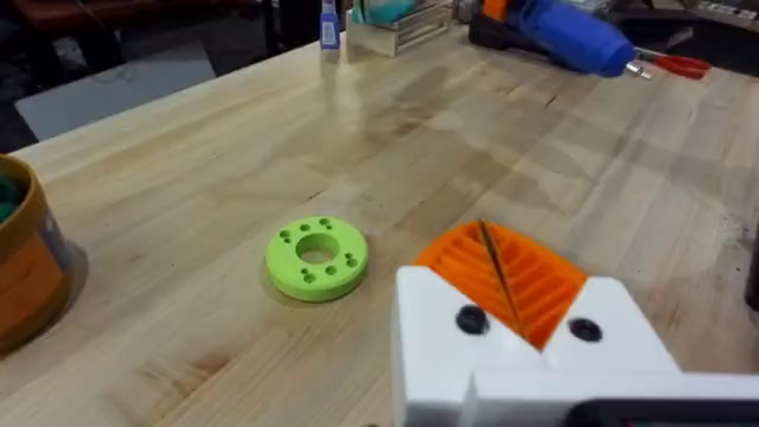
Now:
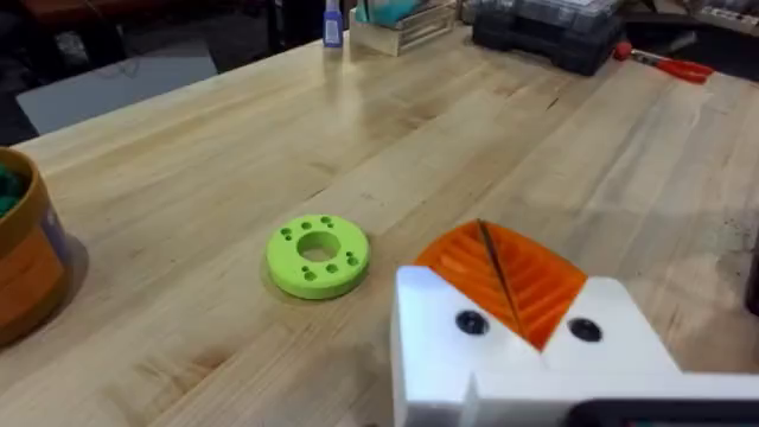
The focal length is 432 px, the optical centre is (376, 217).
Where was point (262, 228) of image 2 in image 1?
[261, 231]
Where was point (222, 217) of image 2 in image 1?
[221, 221]
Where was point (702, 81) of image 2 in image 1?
[700, 76]
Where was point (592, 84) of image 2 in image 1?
[590, 82]
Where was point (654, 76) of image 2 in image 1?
[651, 72]
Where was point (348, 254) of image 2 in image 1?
[347, 256]
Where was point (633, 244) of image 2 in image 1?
[633, 241]
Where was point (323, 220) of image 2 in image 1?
[321, 221]
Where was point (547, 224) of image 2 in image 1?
[546, 223]
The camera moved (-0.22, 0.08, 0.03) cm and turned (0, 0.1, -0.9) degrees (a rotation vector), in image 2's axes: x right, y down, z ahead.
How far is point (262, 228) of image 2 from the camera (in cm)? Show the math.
Match in image 1: (261, 231)
Lens distortion: small
With the camera's turn undone = (261, 231) rotated by (0, -0.1, 0.9) degrees = (260, 229)
Shift in x = 260 − 262 = -2 px, too small to triangulate
Depth ≈ 42.1 cm
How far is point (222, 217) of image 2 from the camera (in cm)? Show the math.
Match in image 1: (221, 221)
Lens distortion: small
With the camera's turn undone = (221, 221) rotated by (0, -0.1, 0.9) degrees = (220, 219)
Shift in x = 220 − 222 = -2 px, too small to triangulate
Depth ≈ 43.0 cm
